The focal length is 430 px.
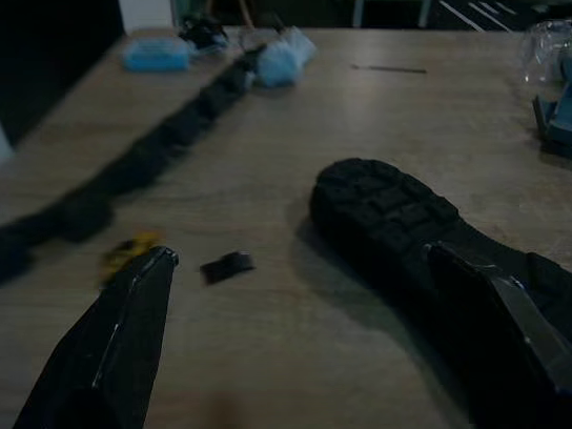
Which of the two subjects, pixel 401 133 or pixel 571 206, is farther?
pixel 401 133

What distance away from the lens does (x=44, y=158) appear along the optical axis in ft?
1.307

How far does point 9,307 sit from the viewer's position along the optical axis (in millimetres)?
266

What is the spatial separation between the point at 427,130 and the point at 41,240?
1.210ft

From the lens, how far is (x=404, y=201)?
29.6 cm

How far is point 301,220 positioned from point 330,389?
0.137m

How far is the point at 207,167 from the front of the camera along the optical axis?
1.269 ft

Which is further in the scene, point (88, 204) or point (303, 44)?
point (303, 44)

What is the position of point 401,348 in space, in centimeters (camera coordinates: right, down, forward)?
(6.5, 7.6, 24.8)

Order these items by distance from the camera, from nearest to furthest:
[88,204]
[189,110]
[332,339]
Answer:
[332,339] → [88,204] → [189,110]

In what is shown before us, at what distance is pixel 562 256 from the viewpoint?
308 mm

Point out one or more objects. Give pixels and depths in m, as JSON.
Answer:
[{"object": "small black scrap", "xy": [226, 265], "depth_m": 0.294}]

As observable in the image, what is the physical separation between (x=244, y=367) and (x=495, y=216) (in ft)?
0.755

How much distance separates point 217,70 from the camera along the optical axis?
0.565 meters

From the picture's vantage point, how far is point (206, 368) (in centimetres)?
23.6

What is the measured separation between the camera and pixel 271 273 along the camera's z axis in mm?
290

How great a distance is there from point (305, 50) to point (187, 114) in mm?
249

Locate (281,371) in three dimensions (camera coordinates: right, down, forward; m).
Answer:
(-0.003, 0.086, 0.236)
